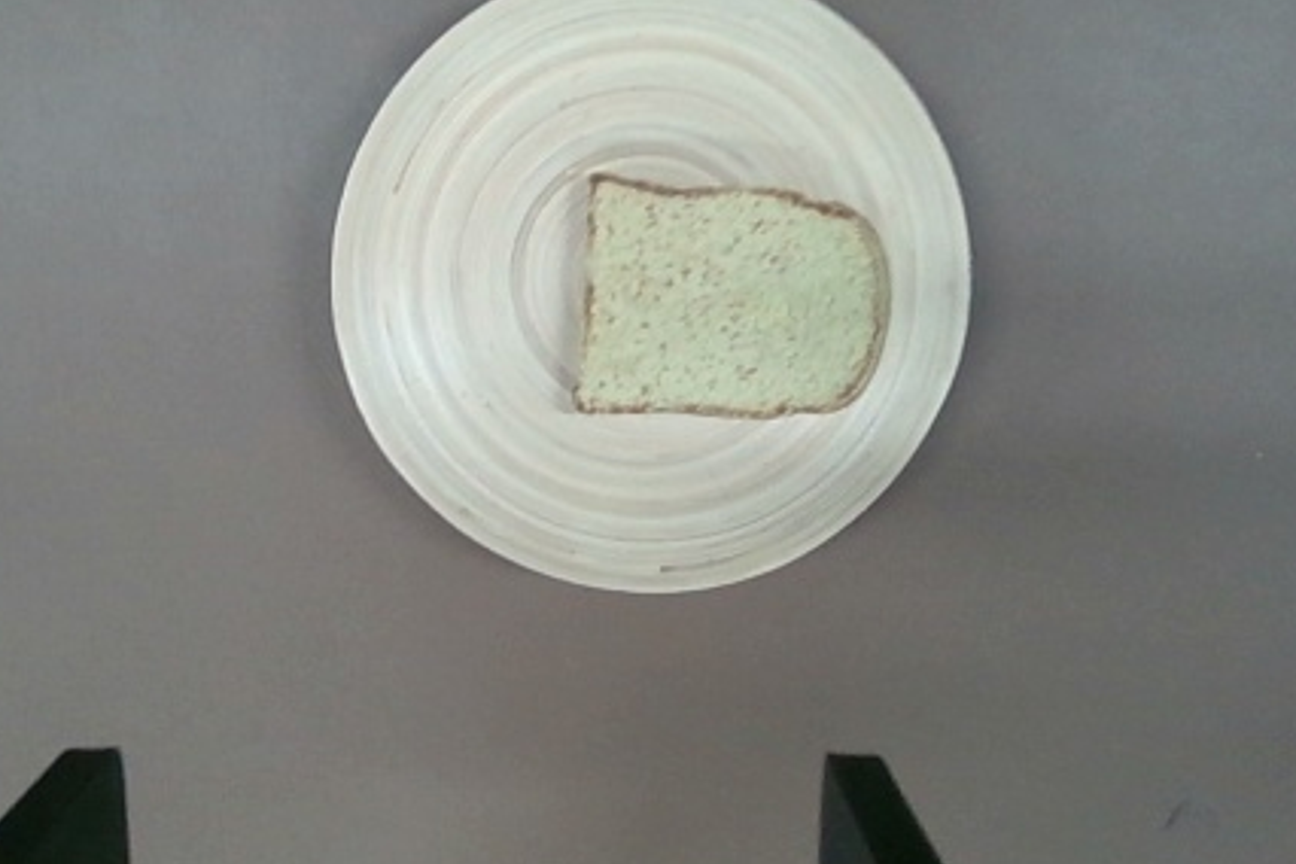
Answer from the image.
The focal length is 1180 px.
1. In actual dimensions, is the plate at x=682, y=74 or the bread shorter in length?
The bread
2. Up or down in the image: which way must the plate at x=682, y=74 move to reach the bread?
Down
